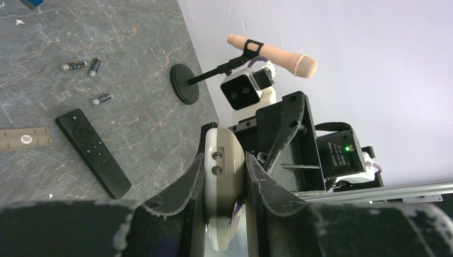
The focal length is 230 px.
Operator: How wide is the black remote @ (93,152) where the fingers would close on it?
A) 3.6 cm
B) 6.8 cm
Robot: A)
Operator: How long would the black remote @ (93,152) be if I held it up to a ruler?
A) 9.3 cm
B) 24.4 cm
C) 39.5 cm
D) 15.0 cm
Robot: D)
Operator: Would you say the black remote @ (93,152) or the flat tan cover @ (23,139) is farther from the camera?
A) the flat tan cover
B) the black remote
Robot: B)
